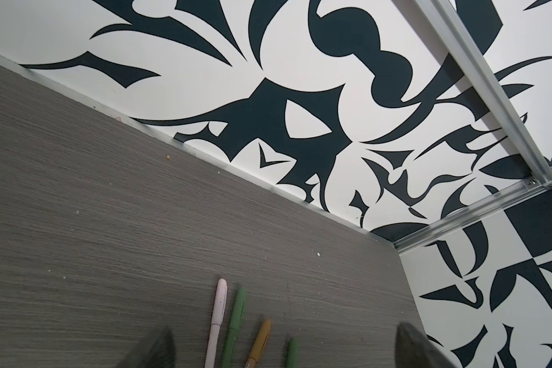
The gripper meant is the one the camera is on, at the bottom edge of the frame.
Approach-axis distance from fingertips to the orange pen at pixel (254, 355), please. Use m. Looks like 0.184 m.
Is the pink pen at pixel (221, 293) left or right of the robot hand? Confirmed: left.
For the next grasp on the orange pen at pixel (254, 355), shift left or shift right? Left, judging by the image.
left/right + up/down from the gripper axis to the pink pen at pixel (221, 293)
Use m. In the gripper frame, pointing the fingers straight at the pink pen at pixel (221, 293) calls for a shift of 0.080 m left and 0.224 m down.
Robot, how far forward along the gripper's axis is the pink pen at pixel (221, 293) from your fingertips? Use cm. The pink pen at pixel (221, 293): 22.8 cm.
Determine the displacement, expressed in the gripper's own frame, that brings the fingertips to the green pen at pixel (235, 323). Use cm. In the gripper's frame, the offset from the fingertips to the green pen at pixel (235, 323) is 5.9 cm left, 25.5 cm down and 20.7 cm forward.
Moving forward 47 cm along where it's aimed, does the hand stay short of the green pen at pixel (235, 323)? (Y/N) N
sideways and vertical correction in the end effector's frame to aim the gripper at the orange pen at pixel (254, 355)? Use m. Move the gripper 0.032 m left and 0.286 m down.
